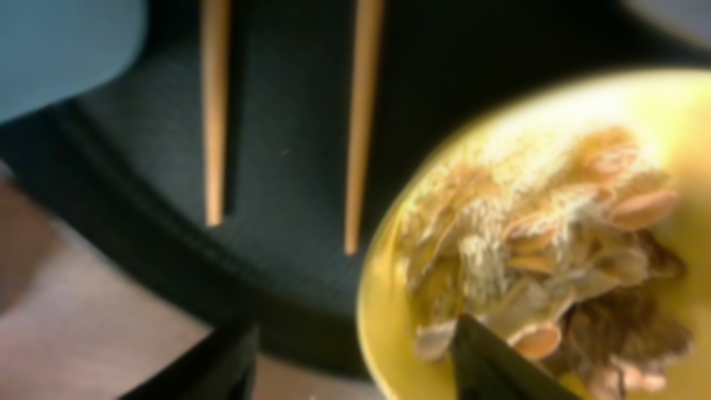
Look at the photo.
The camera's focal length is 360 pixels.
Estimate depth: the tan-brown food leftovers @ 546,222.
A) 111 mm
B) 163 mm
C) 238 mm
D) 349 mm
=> A) 111 mm
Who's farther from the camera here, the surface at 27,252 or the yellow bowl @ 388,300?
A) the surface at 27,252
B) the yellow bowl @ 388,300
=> A) the surface at 27,252
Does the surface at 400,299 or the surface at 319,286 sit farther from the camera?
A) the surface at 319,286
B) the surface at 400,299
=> A) the surface at 319,286
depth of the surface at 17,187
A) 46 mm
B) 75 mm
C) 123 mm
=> C) 123 mm
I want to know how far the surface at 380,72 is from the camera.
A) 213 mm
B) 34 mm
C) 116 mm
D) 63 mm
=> C) 116 mm
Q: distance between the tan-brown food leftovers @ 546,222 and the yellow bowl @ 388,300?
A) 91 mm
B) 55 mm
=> B) 55 mm
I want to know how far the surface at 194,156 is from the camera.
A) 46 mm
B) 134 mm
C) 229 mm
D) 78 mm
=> B) 134 mm
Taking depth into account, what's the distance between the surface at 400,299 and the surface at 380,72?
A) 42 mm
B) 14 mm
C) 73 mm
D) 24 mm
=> C) 73 mm
